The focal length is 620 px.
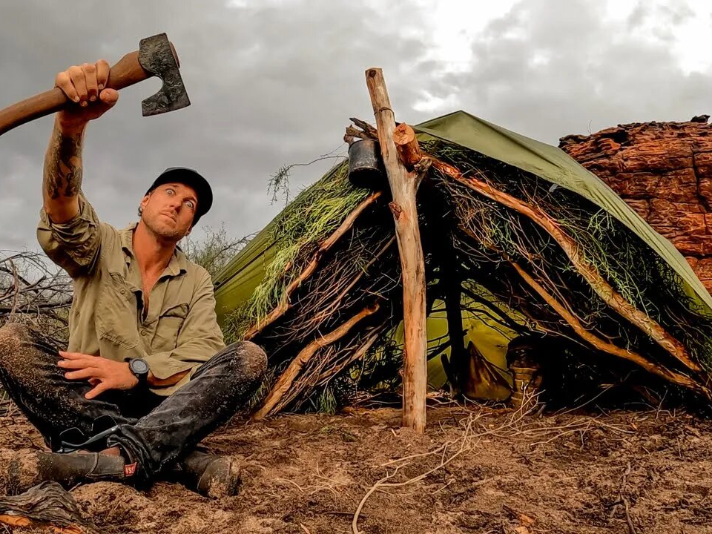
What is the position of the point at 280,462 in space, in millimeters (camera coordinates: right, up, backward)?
(-331, -856, -2698)

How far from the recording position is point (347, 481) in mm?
2410

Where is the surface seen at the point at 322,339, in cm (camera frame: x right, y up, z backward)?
(-20, -43, -366)

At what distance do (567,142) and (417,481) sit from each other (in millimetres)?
8212

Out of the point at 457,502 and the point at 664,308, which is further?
the point at 664,308

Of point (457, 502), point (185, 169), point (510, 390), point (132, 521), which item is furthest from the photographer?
point (510, 390)

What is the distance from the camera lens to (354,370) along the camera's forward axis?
4.28m

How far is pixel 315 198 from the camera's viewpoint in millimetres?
3880

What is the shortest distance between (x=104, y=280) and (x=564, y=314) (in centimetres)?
246

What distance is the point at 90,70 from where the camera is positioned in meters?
1.98

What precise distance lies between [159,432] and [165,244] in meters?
0.90

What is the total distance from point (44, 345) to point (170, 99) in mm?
1068

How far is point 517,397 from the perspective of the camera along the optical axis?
13.5 ft

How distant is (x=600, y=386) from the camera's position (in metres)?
4.03

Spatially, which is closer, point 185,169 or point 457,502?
point 457,502

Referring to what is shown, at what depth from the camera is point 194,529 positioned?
1.84 metres

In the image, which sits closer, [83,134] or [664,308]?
[83,134]

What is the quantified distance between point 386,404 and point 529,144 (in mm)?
1895

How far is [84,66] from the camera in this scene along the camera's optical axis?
199 centimetres

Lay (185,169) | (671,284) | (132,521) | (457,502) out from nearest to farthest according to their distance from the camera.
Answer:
(132,521)
(457,502)
(185,169)
(671,284)

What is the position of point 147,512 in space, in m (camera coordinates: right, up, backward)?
(-0.66, -0.78, -1.93)

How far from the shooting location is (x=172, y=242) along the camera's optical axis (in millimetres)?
2721

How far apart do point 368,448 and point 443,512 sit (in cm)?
85
